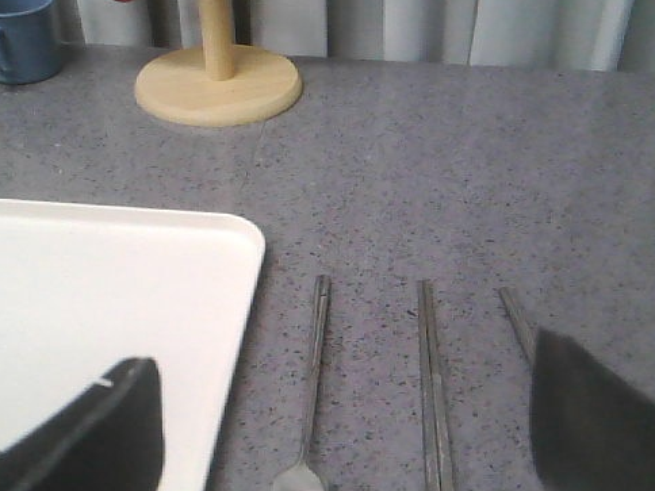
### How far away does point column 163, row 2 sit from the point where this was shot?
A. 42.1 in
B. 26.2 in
B

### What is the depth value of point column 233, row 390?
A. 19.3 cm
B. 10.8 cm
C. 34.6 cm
C

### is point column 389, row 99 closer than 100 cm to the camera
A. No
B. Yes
B

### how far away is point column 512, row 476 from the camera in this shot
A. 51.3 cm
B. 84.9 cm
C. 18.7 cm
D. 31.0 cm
D

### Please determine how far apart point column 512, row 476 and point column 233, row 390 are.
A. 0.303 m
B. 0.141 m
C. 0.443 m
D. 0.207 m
B

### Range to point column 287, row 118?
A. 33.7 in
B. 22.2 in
B

